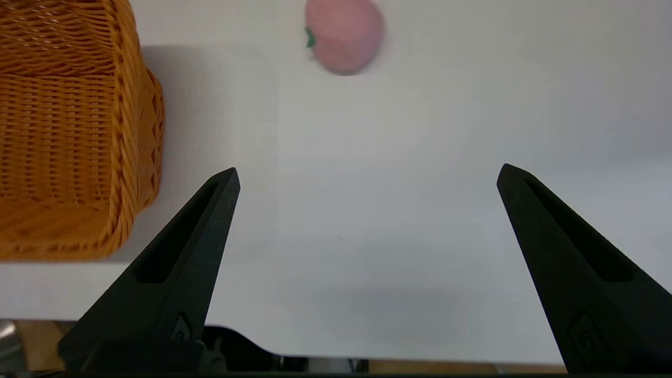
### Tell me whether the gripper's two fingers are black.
Yes, both gripper fingers are black.

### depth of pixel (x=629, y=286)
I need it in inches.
2.9

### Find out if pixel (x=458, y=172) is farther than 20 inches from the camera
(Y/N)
N.

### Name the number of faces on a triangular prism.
Five faces

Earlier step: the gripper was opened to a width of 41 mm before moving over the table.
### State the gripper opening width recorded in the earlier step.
41 mm

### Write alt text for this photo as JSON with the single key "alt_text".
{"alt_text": "Black gripper fingers over a white table with a pink fruit and a woven basket"}

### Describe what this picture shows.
A view between two black gripper fingers shows a white table with a pink, peach-like fruit near the top edge and an orange-brown woven basket on the left.

